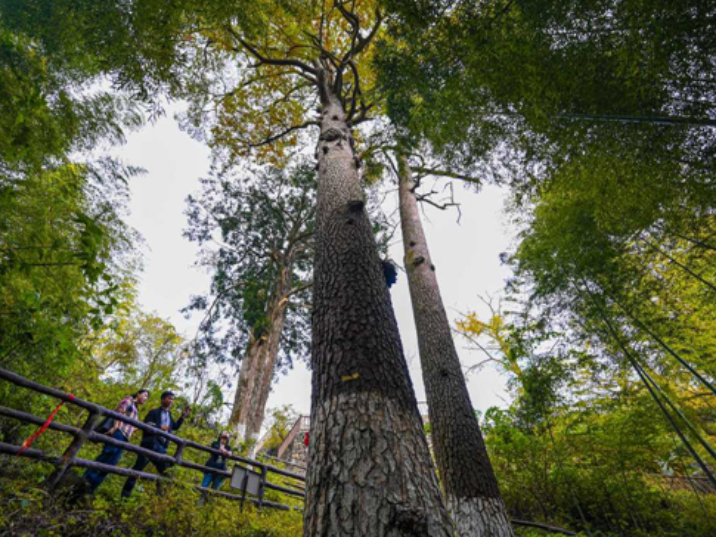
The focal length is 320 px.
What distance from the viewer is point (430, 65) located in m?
3.76

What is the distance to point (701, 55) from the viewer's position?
118 inches

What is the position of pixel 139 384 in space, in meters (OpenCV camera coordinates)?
(-5.14, 2.70, 7.05)

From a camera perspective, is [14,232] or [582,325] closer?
[14,232]

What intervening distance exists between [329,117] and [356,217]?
2521mm

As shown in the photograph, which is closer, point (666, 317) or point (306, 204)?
point (666, 317)

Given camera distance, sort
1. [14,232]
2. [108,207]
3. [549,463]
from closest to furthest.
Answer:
[14,232]
[108,207]
[549,463]

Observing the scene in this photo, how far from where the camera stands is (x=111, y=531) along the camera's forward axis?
6.96 feet

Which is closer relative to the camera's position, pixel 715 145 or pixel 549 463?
pixel 715 145

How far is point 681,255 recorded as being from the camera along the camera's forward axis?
5.18 m

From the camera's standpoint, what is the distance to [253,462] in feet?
12.4

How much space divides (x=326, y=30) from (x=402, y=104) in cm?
271

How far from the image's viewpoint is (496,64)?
332 centimetres

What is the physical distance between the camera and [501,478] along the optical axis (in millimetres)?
6217

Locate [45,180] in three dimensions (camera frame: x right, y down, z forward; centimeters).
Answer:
(-361, -101, 334)

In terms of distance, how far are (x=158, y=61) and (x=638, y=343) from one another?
8106 millimetres

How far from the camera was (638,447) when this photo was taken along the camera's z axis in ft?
17.8

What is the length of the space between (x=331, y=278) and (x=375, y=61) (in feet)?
10.6

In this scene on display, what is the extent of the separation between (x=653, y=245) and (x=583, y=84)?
285 cm

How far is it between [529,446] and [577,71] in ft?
18.4

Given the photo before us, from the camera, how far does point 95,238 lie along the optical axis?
6.51ft

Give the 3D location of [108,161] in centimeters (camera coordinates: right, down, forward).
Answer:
(-497, -212, 587)

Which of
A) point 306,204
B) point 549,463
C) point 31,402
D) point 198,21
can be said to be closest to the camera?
point 31,402
